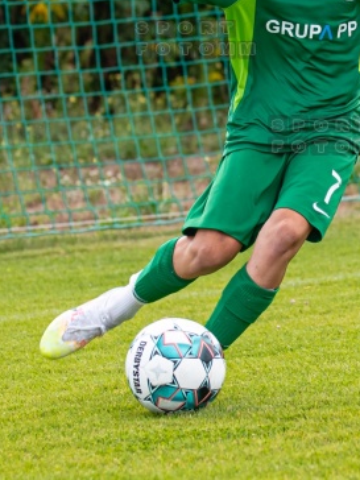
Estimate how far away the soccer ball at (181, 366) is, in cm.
783.6
